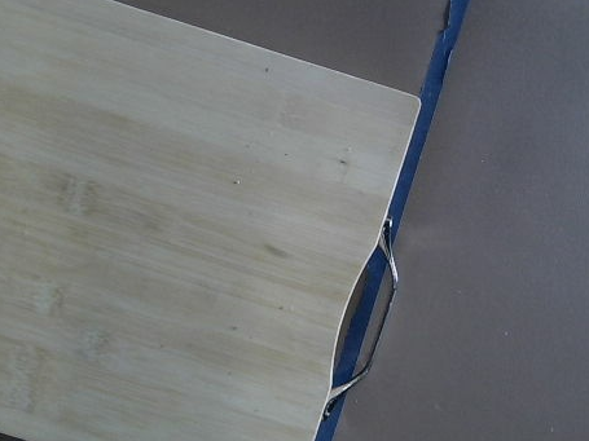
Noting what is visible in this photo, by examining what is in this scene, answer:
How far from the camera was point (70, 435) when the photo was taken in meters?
0.34

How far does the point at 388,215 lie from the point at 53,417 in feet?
0.71

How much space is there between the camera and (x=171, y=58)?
1.052ft

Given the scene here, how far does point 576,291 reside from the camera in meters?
0.33

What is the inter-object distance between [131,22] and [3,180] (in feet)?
0.36

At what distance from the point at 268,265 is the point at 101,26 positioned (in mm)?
155

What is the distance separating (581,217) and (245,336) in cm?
19.7

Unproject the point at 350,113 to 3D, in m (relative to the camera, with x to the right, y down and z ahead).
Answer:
(0.030, -0.057, 0.318)

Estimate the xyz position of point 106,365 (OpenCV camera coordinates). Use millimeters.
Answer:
(-103, 80, 337)

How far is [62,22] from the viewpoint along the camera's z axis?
32.2 centimetres

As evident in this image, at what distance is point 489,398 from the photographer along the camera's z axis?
0.34 m

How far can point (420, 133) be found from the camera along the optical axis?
1.060ft

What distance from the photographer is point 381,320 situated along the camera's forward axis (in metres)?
0.34

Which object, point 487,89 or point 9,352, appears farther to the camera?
point 9,352

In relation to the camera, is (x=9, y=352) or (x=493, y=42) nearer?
(x=493, y=42)

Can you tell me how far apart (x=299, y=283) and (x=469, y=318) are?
0.320 feet

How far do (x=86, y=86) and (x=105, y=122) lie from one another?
0.071 ft

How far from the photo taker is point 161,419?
339 mm

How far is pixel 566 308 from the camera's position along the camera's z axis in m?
0.33

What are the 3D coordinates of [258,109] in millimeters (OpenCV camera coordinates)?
(-19, -59, 320)
